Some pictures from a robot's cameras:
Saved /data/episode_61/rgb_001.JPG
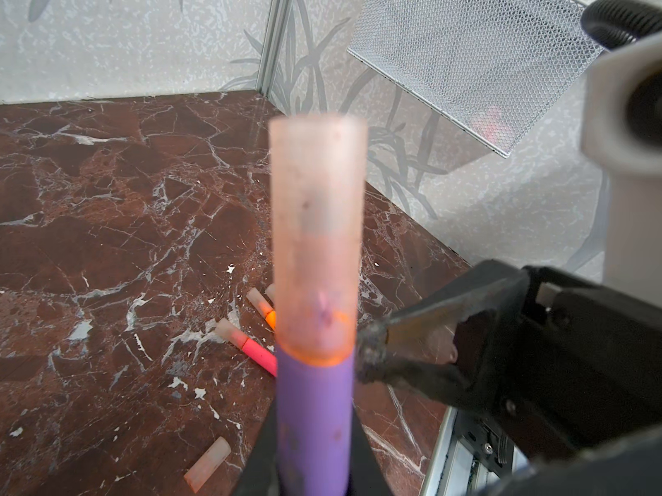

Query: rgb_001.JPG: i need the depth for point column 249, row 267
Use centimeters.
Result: 37.1 cm
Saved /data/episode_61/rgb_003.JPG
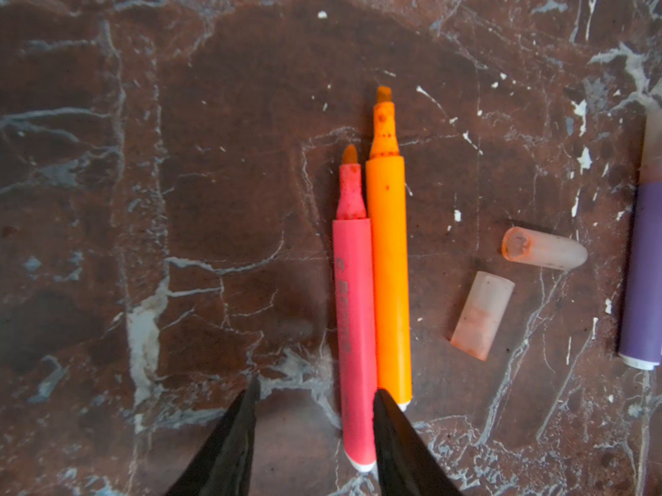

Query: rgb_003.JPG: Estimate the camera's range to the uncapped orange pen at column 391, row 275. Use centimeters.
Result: 11.2 cm
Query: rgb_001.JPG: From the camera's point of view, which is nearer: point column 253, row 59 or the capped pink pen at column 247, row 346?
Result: the capped pink pen at column 247, row 346
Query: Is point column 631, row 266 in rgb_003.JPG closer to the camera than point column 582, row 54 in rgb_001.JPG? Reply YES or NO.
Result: YES
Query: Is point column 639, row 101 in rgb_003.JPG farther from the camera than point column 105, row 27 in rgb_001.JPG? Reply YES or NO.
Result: NO
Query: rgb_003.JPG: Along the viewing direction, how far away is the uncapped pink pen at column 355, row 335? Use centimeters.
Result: 11.0 cm
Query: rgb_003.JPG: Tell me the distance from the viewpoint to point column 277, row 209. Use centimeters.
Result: 10.9 cm
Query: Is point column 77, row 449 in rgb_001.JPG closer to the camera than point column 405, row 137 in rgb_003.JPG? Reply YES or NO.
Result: NO
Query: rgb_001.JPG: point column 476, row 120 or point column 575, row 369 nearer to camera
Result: point column 575, row 369
